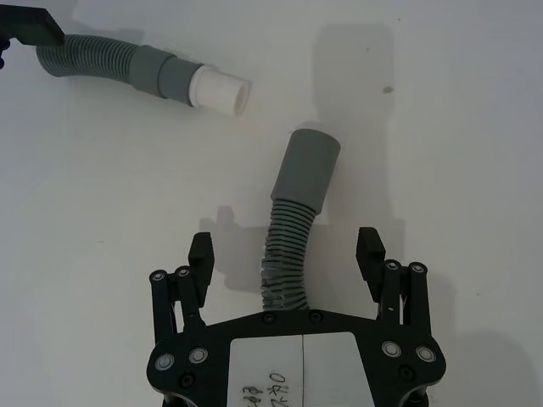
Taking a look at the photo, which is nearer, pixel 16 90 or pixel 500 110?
pixel 500 110

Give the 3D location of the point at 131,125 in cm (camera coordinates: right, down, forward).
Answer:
(-9.2, -5.0, 21.4)

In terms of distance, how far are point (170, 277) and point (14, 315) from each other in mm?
136

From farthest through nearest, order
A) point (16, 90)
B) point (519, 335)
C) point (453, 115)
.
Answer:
1. point (16, 90)
2. point (453, 115)
3. point (519, 335)

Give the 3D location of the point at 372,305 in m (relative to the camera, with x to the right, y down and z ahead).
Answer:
(0.053, 0.055, 0.177)

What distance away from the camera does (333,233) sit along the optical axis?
0.604 ft

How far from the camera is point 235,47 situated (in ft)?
0.700

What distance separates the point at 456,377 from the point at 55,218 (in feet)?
0.806

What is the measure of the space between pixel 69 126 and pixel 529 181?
277mm

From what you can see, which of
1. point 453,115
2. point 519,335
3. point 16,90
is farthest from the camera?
point 16,90

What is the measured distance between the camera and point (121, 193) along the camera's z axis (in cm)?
20.8

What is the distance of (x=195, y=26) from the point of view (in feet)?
0.723

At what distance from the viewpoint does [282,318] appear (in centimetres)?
11.6

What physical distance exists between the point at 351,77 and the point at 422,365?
0.158 meters

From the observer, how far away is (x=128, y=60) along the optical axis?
0.198m

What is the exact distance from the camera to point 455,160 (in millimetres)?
179

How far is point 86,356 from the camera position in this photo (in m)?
0.197

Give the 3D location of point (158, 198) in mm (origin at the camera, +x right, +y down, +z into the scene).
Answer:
(-70, -3, 203)

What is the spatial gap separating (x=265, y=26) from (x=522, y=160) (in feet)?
0.552

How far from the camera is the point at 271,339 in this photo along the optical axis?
10.7 cm

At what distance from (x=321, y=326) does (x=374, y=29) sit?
17.9 cm

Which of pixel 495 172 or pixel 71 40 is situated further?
pixel 71 40
